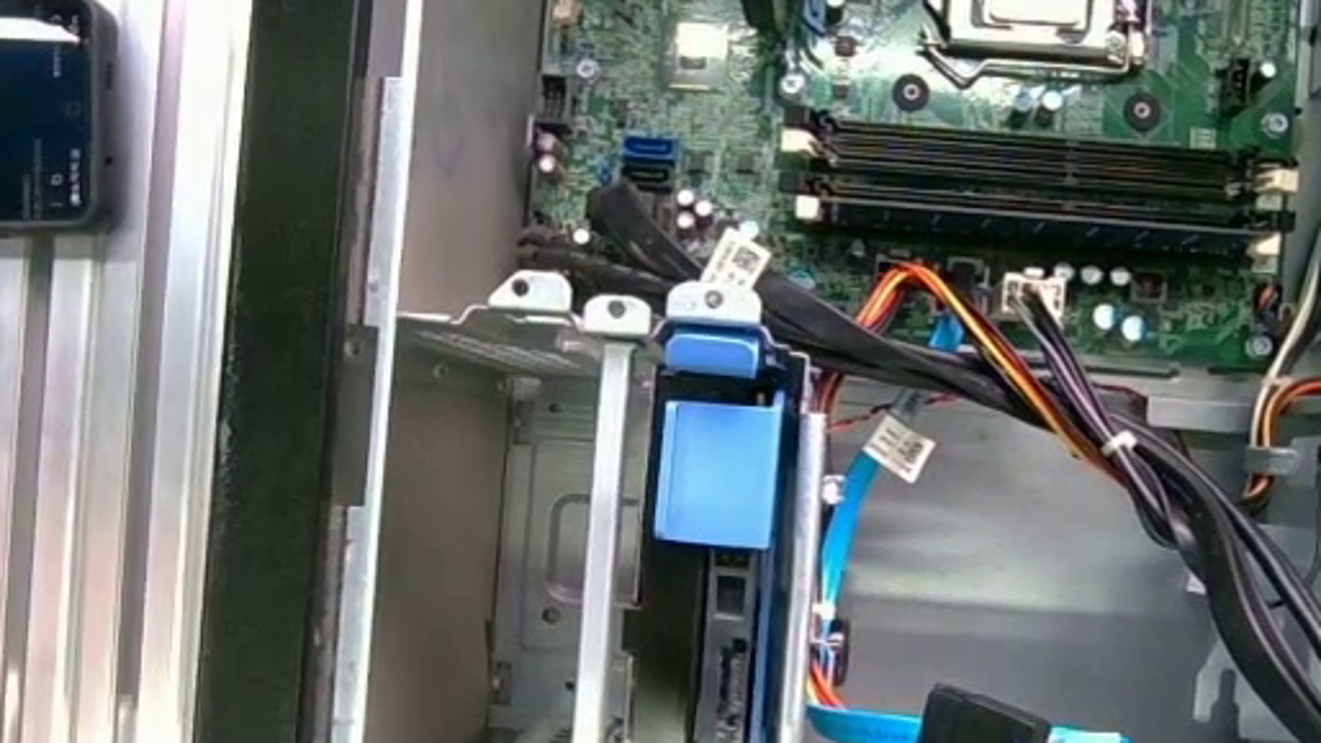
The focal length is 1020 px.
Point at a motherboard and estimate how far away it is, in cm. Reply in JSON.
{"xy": [990, 55], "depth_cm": 32.9}
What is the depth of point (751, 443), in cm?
18.9
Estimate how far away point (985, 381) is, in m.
0.281
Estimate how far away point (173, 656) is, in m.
0.347
